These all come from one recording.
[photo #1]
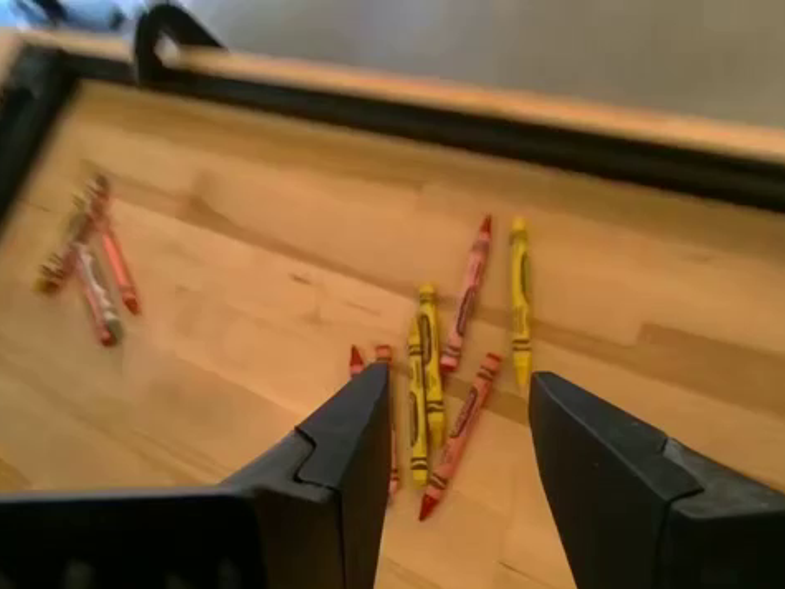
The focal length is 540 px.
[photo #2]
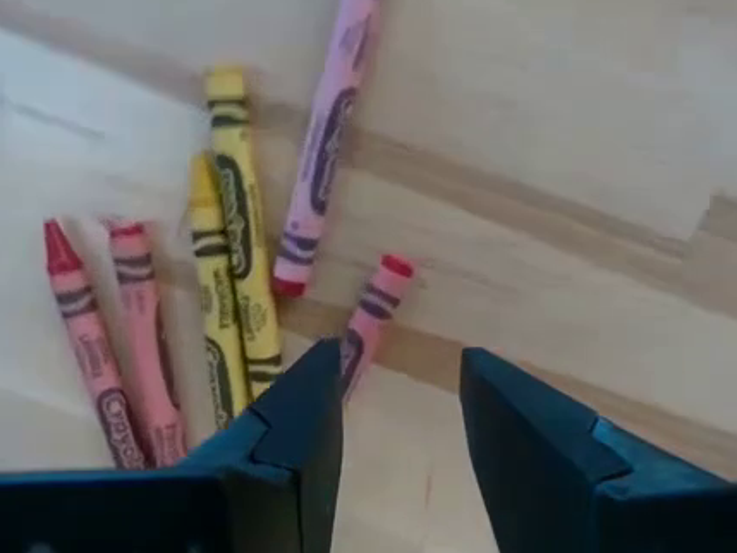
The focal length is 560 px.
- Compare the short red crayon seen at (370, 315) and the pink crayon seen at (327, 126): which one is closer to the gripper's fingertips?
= short red crayon
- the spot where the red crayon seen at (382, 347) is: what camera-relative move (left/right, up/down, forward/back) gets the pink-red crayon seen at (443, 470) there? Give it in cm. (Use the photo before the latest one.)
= left by 3.4 / up by 6.1 / forward by 3.0
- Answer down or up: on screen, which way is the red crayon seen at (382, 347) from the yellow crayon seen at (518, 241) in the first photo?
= down
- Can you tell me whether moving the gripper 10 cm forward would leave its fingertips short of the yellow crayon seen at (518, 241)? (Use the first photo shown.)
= yes
